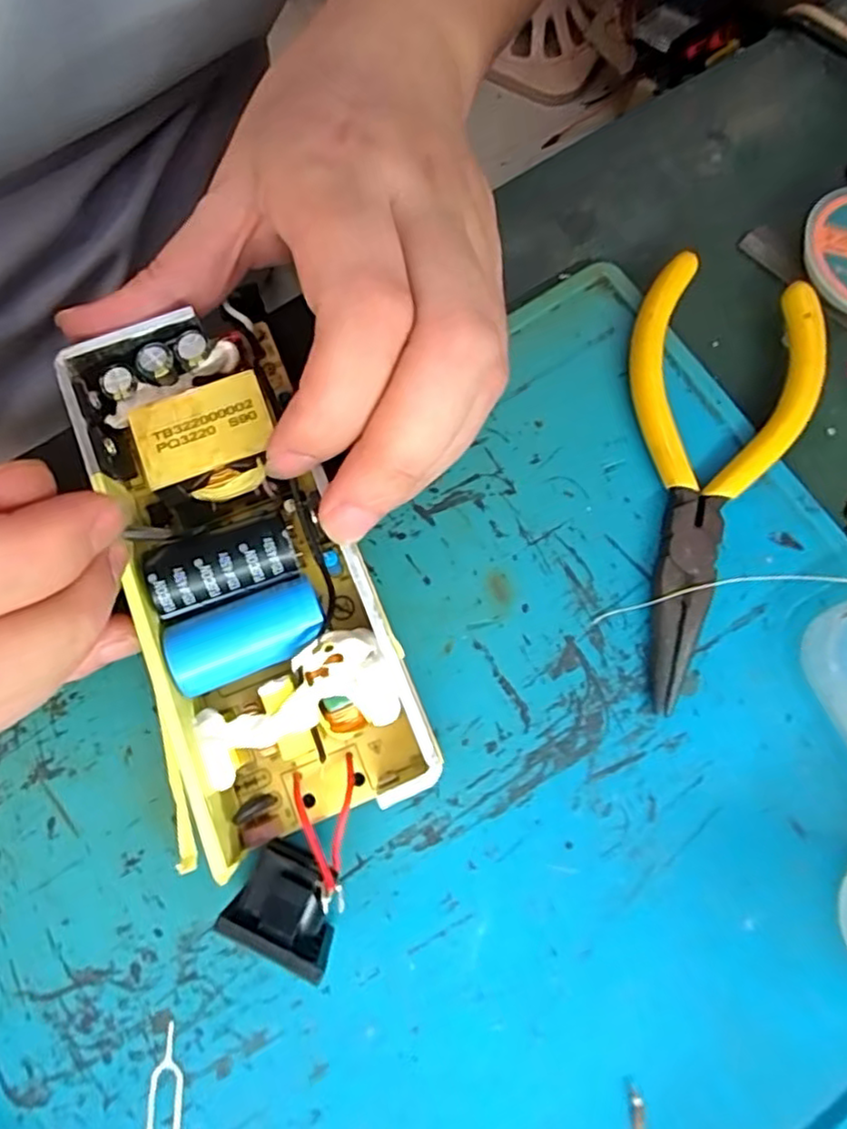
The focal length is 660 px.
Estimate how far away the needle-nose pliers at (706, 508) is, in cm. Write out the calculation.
Edges: (784, 289), (682, 683)
True size across the view ≈ 11.4 cm
Size in pixels = √((784 - 682)² + (683 - 289)²) = 407 px
Depth = focal length × true size / size in pixels = 660 × 11.4 / 407 = 18.5 cm
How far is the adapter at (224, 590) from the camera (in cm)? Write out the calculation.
Edges: (139, 322), (312, 822)
True size across the view ≈ 13.4 cm
Size in pixels = √((312 - 139)² + (822 - 322)²) = 529 px
Depth = focal length × true size / size in pixels = 660 × 13.4 / 529 = 16.7 cm
